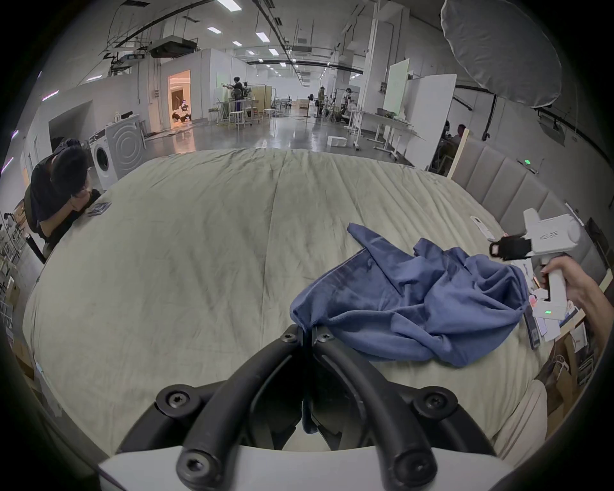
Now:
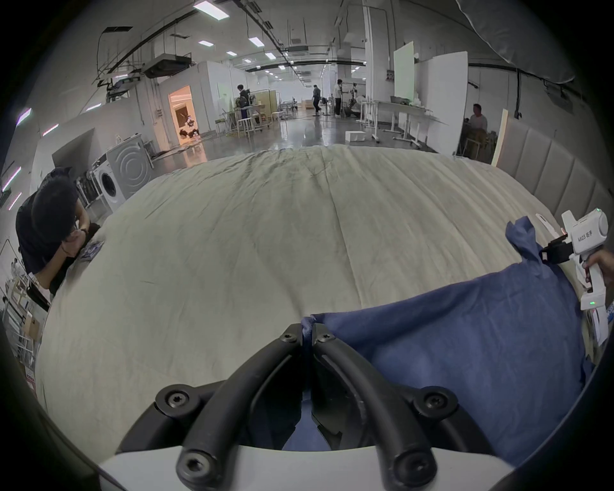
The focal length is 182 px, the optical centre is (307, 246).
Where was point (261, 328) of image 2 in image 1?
[218, 238]
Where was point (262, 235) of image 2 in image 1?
[229, 200]
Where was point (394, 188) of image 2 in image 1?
[324, 182]
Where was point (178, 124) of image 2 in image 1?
[172, 107]
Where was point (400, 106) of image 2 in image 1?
[384, 118]
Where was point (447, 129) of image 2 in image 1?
[424, 145]
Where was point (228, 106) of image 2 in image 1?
[223, 96]
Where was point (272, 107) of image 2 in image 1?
[266, 103]
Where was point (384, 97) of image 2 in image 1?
[372, 109]
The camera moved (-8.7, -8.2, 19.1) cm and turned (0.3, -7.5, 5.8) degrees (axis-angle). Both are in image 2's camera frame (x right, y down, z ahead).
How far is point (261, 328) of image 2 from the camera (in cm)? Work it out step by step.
Match in image 1: (218, 238)
Lens distortion: too large to triangulate
Estimated depth ≈ 16.8 cm
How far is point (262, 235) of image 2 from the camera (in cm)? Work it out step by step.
Match in image 1: (229, 200)
Lens distortion: too large to triangulate
Estimated depth ≈ 27.2 cm
